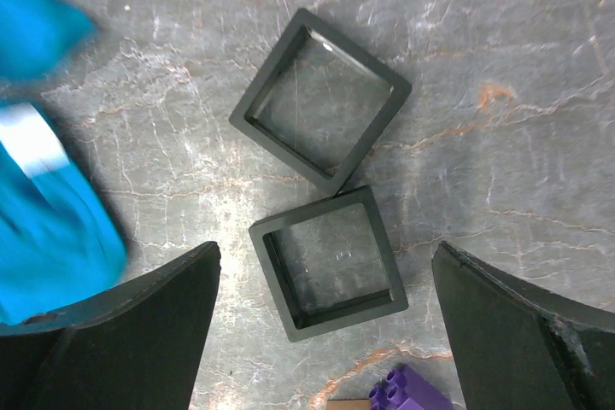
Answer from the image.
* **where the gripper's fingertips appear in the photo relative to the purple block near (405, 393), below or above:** above
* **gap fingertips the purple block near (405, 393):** 104 mm
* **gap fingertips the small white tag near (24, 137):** 215 mm
